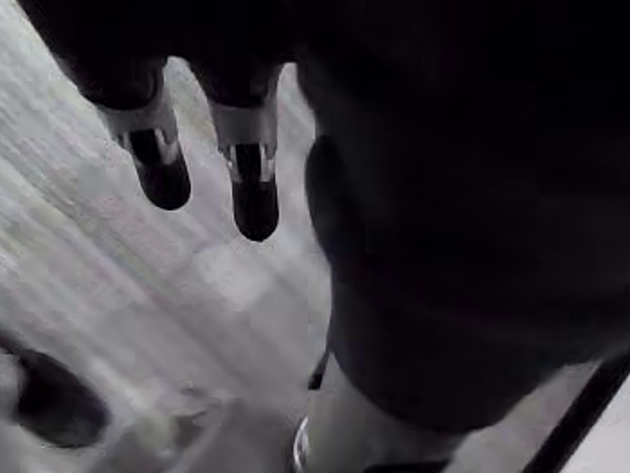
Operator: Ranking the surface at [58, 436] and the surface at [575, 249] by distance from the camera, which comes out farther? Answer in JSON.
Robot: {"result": "surface at [58, 436]"}
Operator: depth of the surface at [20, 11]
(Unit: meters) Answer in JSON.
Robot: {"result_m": 0.575}
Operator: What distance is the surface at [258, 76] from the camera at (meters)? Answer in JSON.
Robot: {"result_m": 0.121}
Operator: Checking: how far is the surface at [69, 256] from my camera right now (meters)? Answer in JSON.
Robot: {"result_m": 0.566}
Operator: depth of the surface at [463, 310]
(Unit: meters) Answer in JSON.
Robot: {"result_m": 0.065}
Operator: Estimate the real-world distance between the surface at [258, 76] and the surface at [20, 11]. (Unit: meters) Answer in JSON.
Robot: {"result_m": 0.565}
